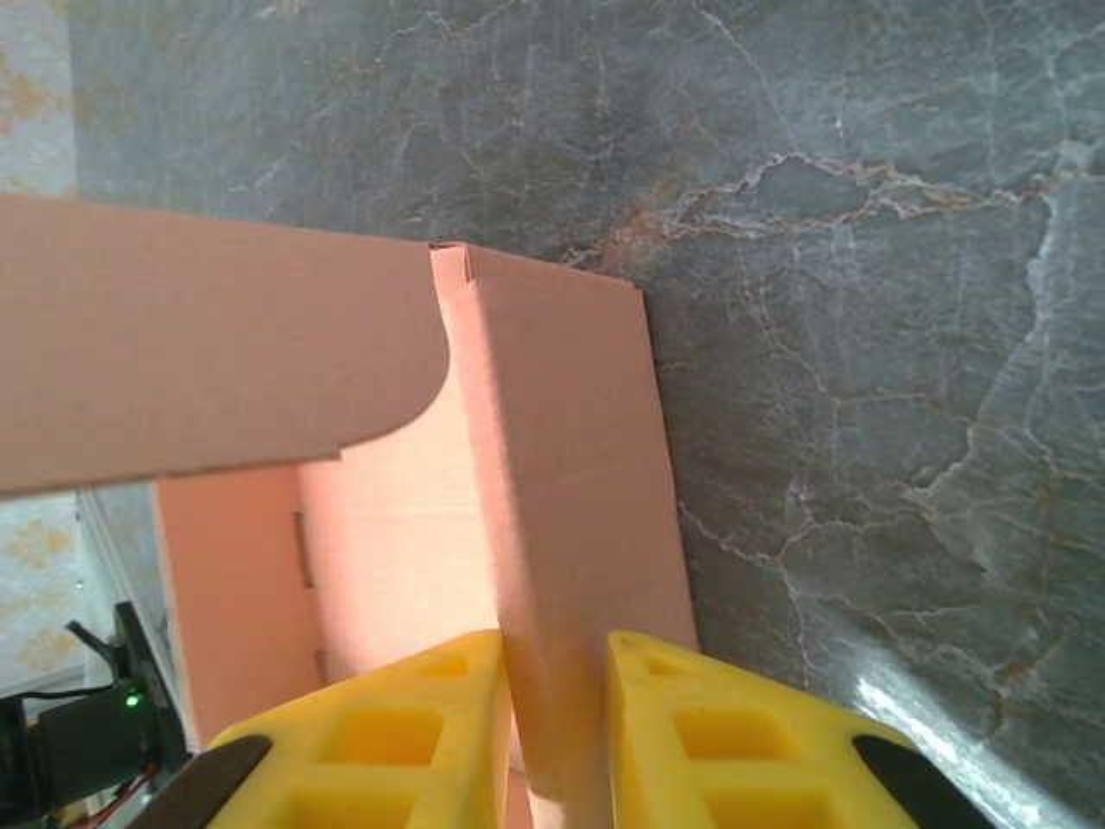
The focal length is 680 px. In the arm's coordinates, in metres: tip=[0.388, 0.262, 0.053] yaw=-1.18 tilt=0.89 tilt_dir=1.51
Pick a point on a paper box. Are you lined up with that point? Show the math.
Paper box: pixel (570, 449)
Going straight down, the gripper lands at: (562, 662)
Offset right in the picture ≈ -0.004 m
Offset up in the picture ≈ 0.029 m
Picture right, in the arm's axes = (cos(yaw), sin(yaw)) = (cos(-1.18), sin(-1.18)) = (0.381, -0.925)
Picture up, in the arm's axes = (-sin(yaw), cos(yaw)) = (0.925, 0.381)
Move = offset right × picture right + offset up × picture up = -0.004 × (0.381, -0.925) + 0.029 × (0.925, 0.381) = (0.025, 0.015) m
Target = tip + move = (0.388, 0.262) + (0.025, 0.015) = (0.413, 0.277) m
Length of the move = √(0.025² + 0.015²) = 0.029 m
Lined up (within 0.02 m)? 0.029 ≥ 0.02, so no
